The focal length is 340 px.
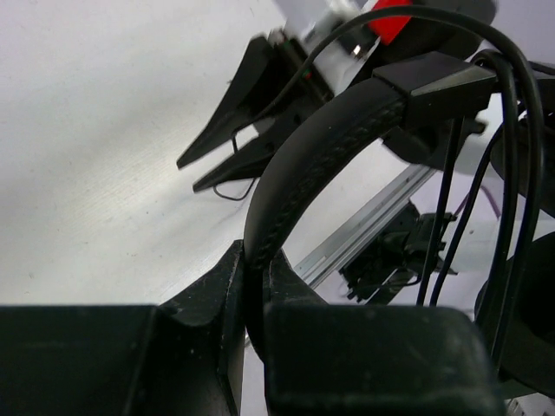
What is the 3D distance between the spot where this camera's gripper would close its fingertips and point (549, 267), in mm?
134

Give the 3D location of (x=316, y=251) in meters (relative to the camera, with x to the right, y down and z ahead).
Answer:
(0.072, 0.065, 0.545)

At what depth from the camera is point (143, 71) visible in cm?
46.0

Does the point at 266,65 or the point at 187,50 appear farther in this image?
the point at 187,50

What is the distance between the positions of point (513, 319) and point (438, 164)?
17.7 cm

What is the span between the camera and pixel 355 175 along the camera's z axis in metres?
0.59

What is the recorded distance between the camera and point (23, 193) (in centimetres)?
39.2

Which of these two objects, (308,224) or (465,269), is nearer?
(465,269)

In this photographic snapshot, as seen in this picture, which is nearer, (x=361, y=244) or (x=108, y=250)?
(x=108, y=250)

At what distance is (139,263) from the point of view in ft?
1.43

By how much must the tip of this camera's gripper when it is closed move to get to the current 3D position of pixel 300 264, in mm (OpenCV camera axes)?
(51, 67, 383)

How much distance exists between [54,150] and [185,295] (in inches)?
16.26

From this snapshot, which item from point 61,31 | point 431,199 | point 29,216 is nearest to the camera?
point 29,216

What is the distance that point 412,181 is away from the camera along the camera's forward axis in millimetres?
648

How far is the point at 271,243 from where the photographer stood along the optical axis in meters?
0.10

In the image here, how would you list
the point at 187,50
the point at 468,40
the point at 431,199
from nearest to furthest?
1. the point at 468,40
2. the point at 187,50
3. the point at 431,199

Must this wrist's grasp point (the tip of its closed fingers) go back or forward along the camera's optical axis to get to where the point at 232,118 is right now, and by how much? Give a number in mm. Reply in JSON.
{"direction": "forward", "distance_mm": 110}

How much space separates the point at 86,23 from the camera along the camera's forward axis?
0.43m

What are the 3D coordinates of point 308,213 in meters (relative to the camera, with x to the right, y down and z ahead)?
(0.060, 0.004, 0.546)

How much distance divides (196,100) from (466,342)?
50.2cm

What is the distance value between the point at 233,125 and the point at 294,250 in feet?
0.98

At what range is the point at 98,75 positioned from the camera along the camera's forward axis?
0.44 metres

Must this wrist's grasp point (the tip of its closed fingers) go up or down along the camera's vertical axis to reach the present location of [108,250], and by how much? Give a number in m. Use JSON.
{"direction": "down", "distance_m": 0.032}

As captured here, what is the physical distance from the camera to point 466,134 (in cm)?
25.8

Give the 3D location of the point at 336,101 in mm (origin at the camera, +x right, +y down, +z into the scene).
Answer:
(19, -33, 101)

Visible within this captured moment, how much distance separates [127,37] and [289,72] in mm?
335

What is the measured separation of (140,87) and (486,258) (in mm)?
495
